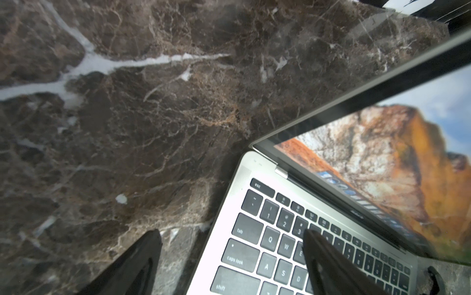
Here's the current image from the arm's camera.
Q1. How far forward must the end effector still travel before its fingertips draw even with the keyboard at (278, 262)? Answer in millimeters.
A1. 22 millimeters

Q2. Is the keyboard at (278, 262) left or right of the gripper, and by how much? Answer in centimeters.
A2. right 4.1 centimeters

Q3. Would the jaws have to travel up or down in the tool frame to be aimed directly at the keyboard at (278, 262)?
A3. down

